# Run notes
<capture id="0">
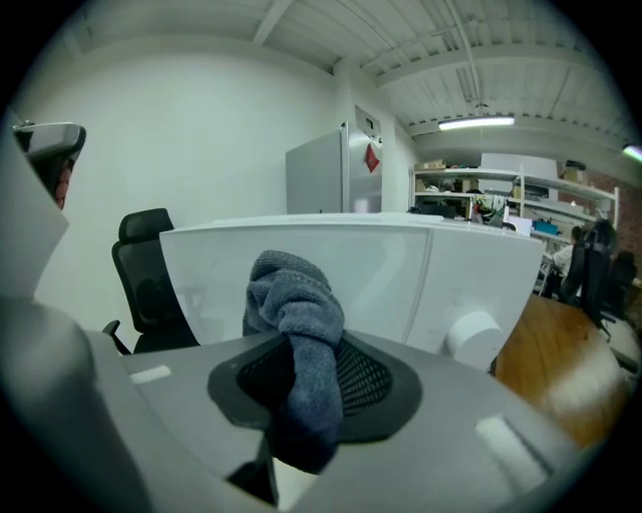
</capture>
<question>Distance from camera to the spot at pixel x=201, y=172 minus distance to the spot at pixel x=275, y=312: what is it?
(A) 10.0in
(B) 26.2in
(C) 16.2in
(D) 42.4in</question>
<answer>B</answer>
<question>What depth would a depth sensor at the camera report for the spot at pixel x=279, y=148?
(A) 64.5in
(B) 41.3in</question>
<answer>B</answer>
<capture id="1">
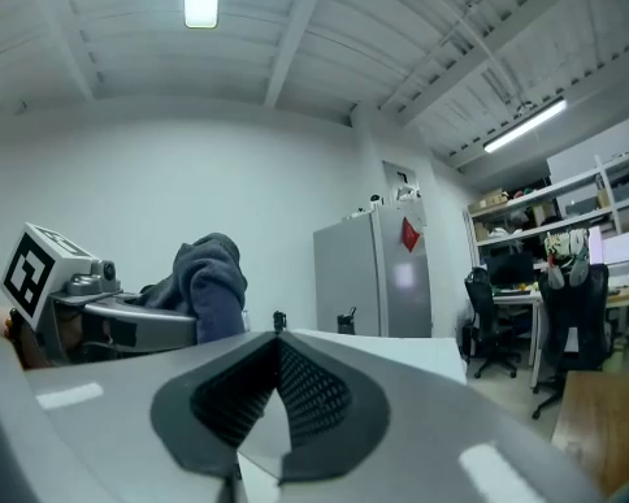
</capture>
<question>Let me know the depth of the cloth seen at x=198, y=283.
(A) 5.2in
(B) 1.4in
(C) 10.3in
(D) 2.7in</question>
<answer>A</answer>
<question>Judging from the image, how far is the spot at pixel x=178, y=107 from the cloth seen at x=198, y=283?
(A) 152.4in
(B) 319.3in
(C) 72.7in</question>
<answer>C</answer>
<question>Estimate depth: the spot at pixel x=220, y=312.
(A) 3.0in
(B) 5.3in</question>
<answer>B</answer>
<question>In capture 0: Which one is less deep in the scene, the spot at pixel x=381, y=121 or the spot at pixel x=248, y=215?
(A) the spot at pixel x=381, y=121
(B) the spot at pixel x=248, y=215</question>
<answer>B</answer>
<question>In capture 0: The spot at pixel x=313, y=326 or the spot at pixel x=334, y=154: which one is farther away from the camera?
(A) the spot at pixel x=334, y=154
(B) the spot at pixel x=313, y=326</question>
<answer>A</answer>
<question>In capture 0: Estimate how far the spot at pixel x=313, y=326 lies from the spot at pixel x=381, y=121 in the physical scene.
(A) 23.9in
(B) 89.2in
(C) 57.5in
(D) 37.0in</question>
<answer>B</answer>
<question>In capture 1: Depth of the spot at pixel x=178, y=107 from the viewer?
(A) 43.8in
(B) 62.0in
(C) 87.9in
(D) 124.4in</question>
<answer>A</answer>
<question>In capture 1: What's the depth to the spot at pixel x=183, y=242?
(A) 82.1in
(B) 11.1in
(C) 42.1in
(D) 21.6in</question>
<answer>C</answer>
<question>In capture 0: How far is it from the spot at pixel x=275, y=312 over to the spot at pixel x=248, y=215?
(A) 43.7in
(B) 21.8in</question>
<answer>A</answer>
